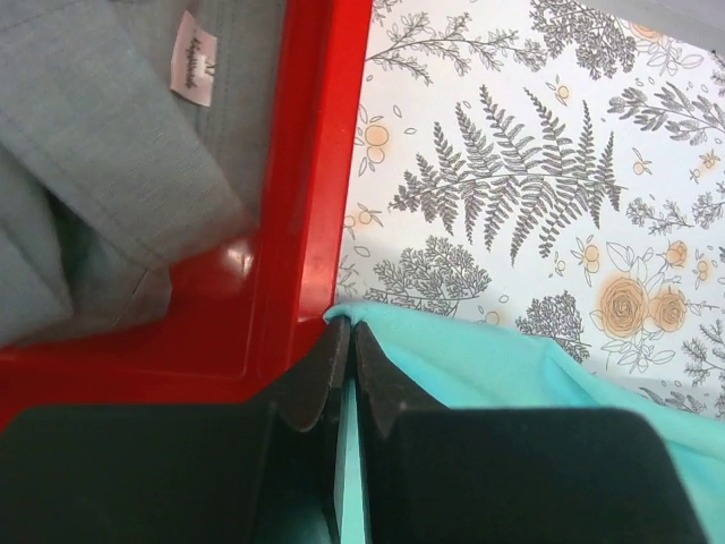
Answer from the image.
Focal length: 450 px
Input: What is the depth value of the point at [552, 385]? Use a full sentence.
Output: The camera depth at the point at [552, 385] is 26.0 cm.
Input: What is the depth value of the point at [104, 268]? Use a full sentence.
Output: The camera depth at the point at [104, 268] is 15.7 cm.
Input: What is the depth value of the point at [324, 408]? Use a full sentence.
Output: The camera depth at the point at [324, 408] is 7.7 cm.
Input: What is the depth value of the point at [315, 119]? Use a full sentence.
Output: The camera depth at the point at [315, 119] is 14.5 cm.
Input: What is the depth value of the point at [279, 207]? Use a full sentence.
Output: The camera depth at the point at [279, 207] is 19.3 cm.
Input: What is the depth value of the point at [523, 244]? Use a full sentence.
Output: The camera depth at the point at [523, 244] is 26.1 cm.
